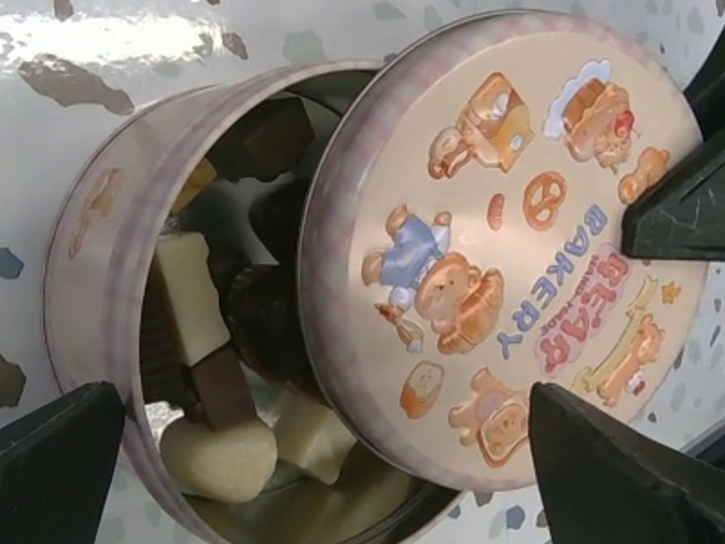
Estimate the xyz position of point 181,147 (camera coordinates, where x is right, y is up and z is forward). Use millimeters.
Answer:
(-39, 27, 153)

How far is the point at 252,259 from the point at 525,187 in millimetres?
89

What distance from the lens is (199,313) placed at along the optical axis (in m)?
0.190

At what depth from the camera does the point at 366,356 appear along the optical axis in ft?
0.553

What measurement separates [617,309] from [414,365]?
0.070m

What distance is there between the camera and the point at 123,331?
146 mm

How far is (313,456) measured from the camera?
0.748 ft

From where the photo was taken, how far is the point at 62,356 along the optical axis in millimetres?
183

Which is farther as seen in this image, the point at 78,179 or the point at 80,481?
the point at 78,179

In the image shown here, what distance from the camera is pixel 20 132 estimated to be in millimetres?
185

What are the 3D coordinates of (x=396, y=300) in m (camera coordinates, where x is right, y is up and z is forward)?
(0.008, -0.007, 0.171)

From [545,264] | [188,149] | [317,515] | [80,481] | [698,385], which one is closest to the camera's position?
[80,481]

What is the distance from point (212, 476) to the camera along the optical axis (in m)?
0.205

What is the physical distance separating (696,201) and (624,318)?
39 mm

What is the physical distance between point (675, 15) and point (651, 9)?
0.024m

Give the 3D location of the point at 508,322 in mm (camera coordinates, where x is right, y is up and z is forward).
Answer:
(39, -14, 188)

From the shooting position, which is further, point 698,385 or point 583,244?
point 698,385

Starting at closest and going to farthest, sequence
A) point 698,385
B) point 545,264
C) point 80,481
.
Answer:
point 80,481
point 545,264
point 698,385

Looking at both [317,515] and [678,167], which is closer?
[678,167]

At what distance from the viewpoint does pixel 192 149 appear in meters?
0.148

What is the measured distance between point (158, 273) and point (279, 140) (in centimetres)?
5.1

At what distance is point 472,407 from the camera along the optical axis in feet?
0.614
